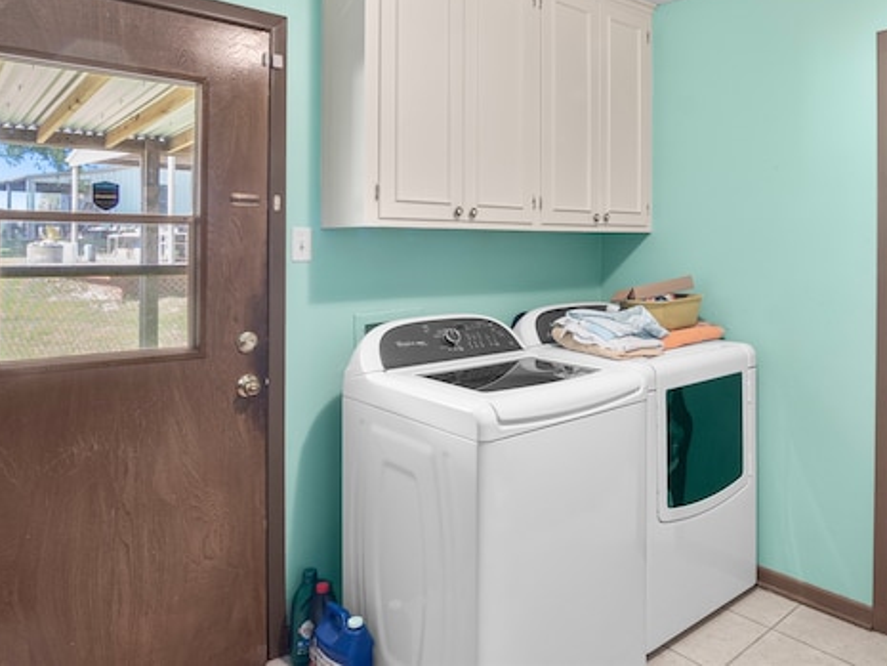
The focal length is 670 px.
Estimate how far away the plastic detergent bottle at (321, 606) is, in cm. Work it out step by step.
Edges: (323, 579), (316, 629)
True size ≈ 16.0 cm
Size in pixels = √((323 - 316)² + (629 - 579)²) = 50 px
Depth = focal length × true size / size in pixels = 670 × 16.0 / 50 = 214.4 cm
